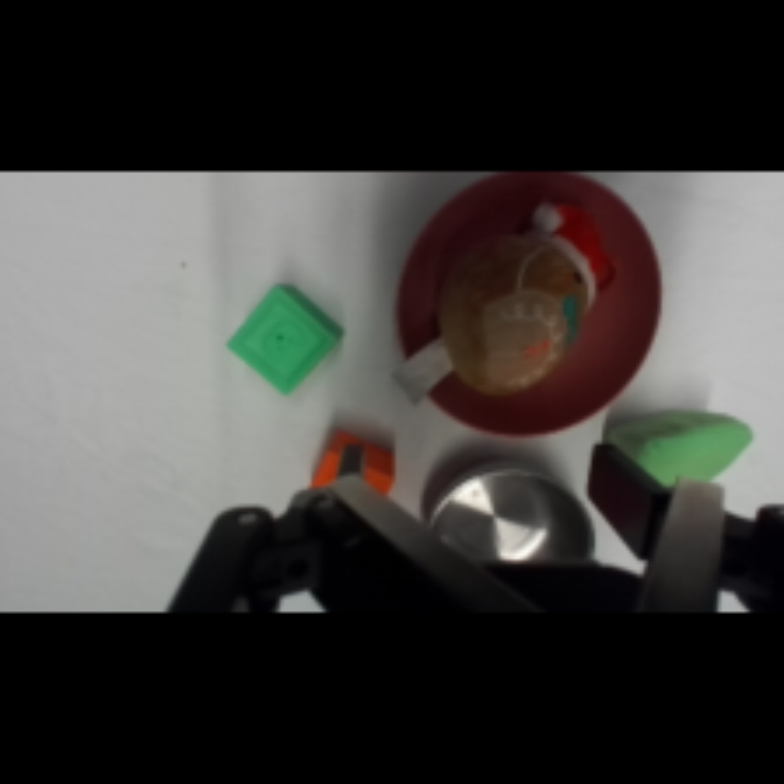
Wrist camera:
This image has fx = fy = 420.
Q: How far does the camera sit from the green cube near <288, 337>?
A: 298 mm.
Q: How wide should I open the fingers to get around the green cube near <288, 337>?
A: 55 mm.
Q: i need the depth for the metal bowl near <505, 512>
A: 377 mm.
